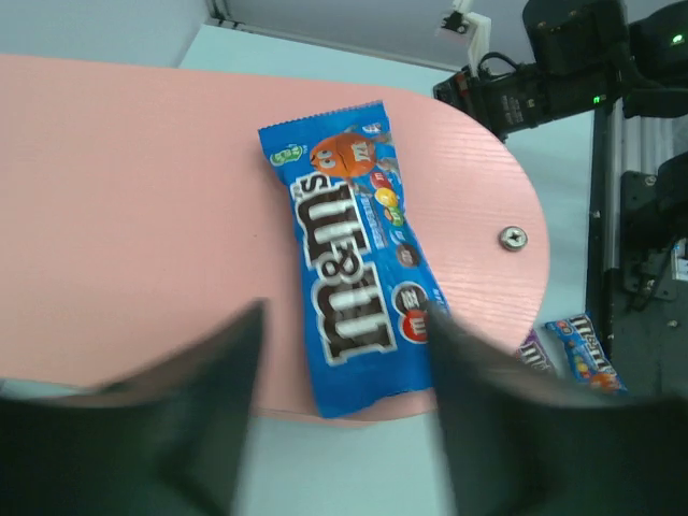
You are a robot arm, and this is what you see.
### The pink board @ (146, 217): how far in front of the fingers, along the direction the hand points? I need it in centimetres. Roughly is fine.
Looks like 6 centimetres.

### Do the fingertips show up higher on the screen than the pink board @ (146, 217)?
No.

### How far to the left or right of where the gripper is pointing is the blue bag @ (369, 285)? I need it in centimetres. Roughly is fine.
Maybe 1 centimetre right.

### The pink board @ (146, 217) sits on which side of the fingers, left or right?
Left, I think.

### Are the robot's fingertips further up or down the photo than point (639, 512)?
In the photo, the robot's fingertips appear further up.

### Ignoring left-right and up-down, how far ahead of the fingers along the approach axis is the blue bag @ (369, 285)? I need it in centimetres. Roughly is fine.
Roughly 2 centimetres.

